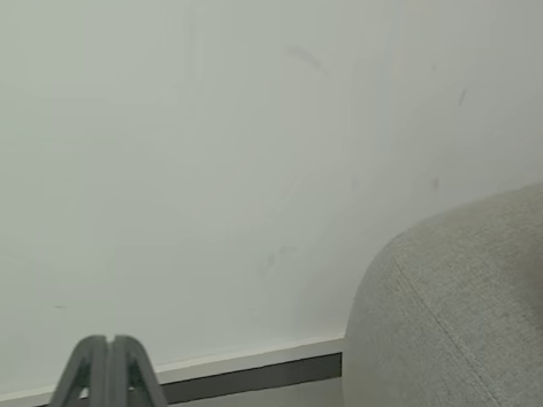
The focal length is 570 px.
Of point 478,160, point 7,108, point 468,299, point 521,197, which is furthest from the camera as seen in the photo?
point 478,160

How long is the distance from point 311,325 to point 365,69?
1.050 feet

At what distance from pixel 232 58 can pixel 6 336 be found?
1.519ft

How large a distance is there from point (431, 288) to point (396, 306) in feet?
0.094

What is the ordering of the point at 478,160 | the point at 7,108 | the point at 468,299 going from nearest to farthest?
the point at 468,299, the point at 7,108, the point at 478,160

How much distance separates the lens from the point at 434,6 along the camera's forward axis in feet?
2.149

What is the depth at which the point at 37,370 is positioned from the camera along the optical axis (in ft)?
2.423

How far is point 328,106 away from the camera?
674mm

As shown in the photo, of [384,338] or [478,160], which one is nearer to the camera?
[384,338]

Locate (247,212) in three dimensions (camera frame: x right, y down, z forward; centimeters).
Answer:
(-2.9, 1.0, 70.3)

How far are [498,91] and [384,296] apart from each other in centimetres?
34.7

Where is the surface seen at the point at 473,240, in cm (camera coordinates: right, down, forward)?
(13.1, 2.8, 42.3)

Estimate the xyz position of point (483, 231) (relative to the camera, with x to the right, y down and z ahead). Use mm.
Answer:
(138, 22, 428)

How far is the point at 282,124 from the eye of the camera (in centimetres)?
67.2

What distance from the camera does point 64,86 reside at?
61.6 cm

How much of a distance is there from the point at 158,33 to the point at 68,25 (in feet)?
0.308

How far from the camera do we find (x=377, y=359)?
42.1 centimetres

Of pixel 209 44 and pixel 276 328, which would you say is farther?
pixel 276 328

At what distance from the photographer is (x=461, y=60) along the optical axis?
2.227ft

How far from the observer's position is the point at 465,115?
2.302 ft

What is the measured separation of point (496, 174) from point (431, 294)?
374 millimetres

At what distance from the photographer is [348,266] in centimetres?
74.9

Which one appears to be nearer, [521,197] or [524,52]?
[521,197]
